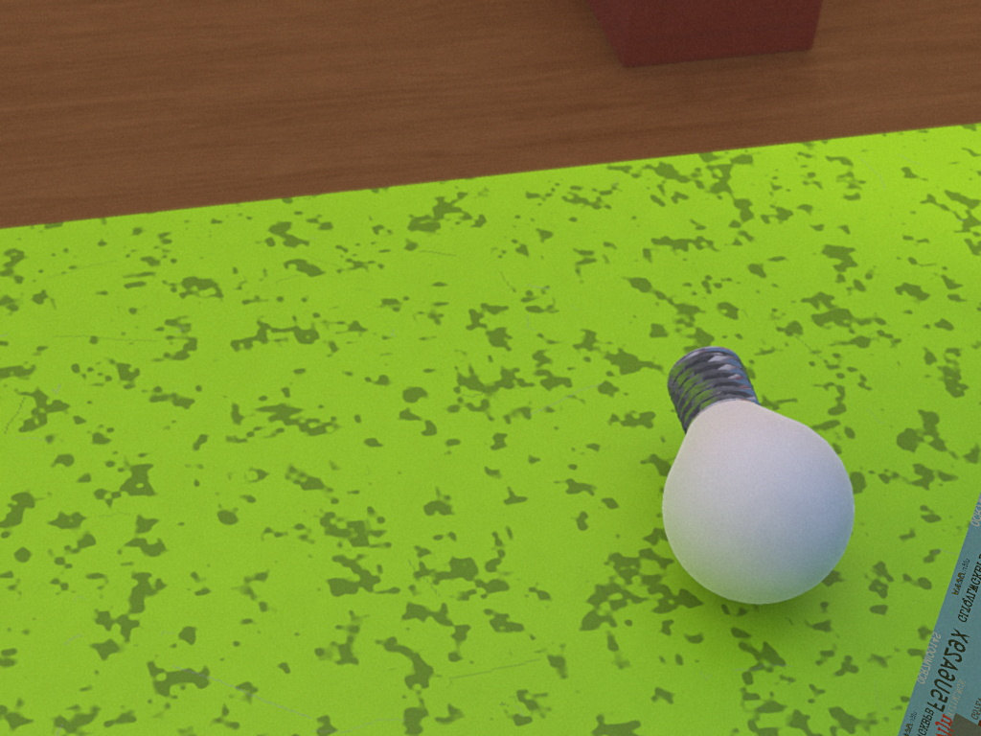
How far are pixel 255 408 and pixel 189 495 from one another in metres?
0.04

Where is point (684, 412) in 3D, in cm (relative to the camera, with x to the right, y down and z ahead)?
(6.0, 1.4, 66.3)

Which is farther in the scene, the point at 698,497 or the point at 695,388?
the point at 695,388

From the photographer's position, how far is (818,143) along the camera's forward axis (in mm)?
824

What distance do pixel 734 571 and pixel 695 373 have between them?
75mm

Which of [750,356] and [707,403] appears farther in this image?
[750,356]

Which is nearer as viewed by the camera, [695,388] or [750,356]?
[695,388]

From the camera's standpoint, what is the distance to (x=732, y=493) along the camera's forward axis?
2.008 feet

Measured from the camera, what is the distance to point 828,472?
0.62 m

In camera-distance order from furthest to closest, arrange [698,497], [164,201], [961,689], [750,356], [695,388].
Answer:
[164,201] > [750,356] > [695,388] > [698,497] > [961,689]

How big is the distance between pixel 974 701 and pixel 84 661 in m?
0.27

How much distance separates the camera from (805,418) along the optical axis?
71.0 cm

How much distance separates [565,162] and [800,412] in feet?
4.88

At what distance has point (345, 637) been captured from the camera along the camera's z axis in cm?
62.5

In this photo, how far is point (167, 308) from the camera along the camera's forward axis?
72.5 centimetres

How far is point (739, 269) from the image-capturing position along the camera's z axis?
764 millimetres

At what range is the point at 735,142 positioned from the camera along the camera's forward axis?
87.81 inches

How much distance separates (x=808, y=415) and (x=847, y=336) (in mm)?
45

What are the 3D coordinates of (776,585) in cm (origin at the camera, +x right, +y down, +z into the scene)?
(8.3, 6.3, 61.9)

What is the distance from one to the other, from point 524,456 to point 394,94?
1594 mm

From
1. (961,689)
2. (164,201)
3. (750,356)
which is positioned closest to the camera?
(961,689)

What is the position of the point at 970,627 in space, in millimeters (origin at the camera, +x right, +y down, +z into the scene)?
(102, 55, 451)

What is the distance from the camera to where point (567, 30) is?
7.740 ft
